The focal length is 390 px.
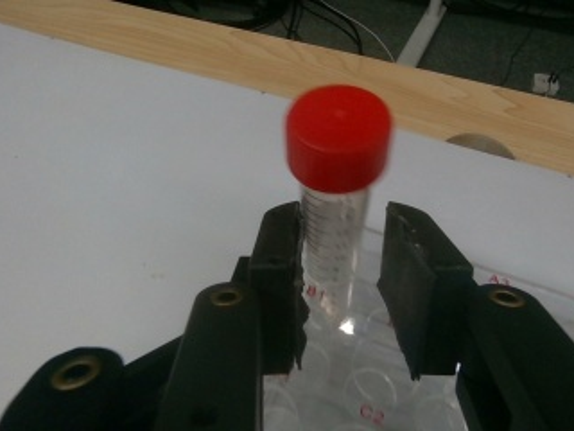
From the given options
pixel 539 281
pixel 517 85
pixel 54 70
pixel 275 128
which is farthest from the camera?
pixel 517 85

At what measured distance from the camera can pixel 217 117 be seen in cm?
26.4

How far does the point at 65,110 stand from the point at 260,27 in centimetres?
135.3

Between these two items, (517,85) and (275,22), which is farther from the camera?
(275,22)

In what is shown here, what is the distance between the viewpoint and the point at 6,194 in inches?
9.27

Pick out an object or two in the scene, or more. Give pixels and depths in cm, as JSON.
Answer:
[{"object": "red-capped tube", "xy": [338, 189], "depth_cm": 6.5}]

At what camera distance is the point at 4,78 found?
11.89 inches

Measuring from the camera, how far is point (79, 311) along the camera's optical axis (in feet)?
0.62

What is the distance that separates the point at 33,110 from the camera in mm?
279

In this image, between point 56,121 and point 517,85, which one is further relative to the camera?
point 517,85

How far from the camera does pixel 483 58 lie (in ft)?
4.20

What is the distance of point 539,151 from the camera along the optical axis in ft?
0.84

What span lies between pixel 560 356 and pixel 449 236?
0.15 meters

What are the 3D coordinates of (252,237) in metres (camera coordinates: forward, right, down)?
(0.208, -0.018, 0.012)

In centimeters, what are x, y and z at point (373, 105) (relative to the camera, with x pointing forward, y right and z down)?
(7.2, 1.6, -2.1)

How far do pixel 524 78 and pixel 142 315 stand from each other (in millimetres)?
1401

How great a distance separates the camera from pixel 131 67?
30.1 centimetres

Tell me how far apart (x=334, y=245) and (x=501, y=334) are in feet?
0.12
